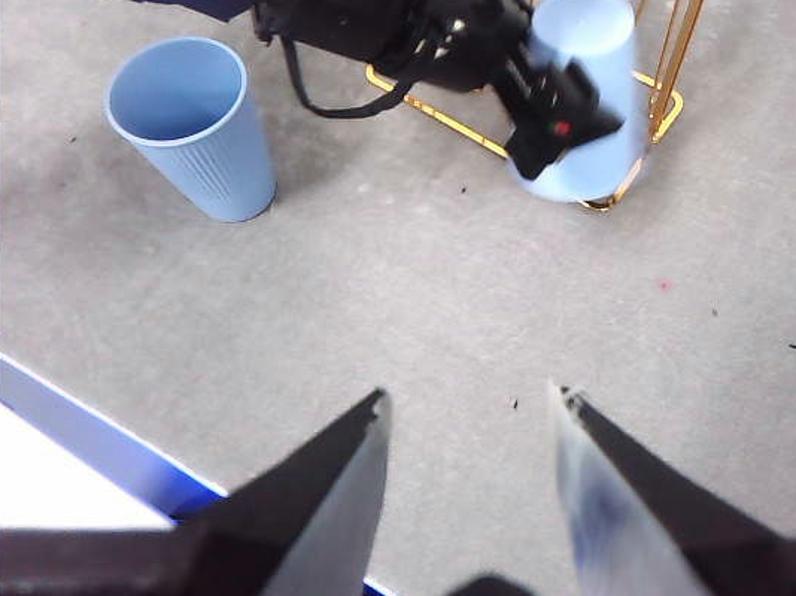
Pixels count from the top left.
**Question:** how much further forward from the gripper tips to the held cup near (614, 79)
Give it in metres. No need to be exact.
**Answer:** 0.25

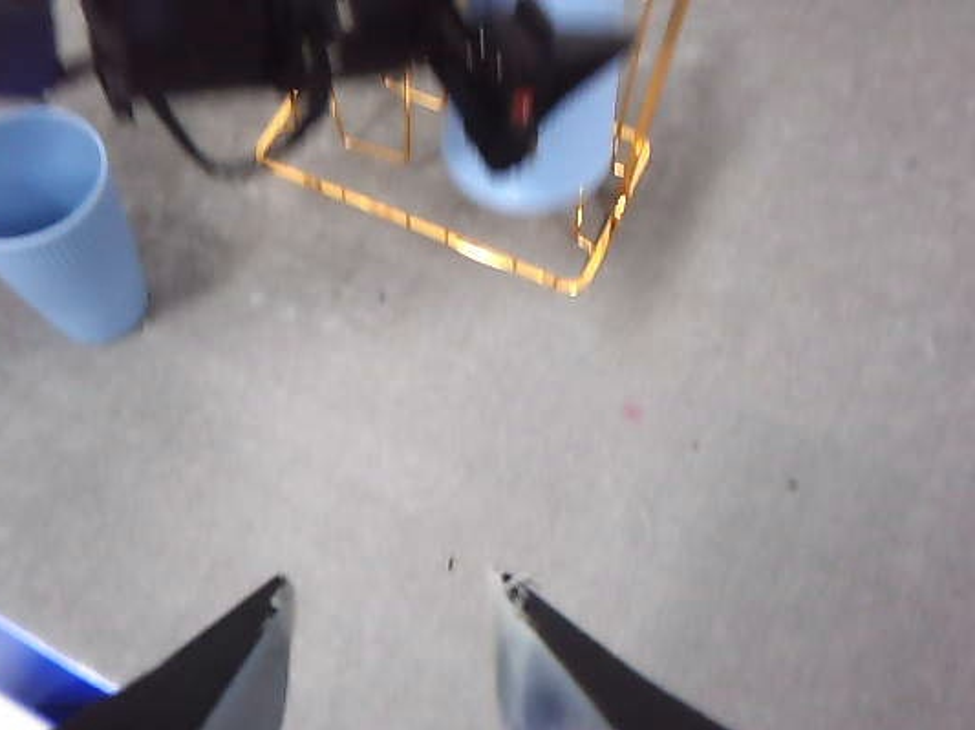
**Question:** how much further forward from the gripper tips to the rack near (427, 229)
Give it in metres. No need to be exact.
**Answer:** 0.40

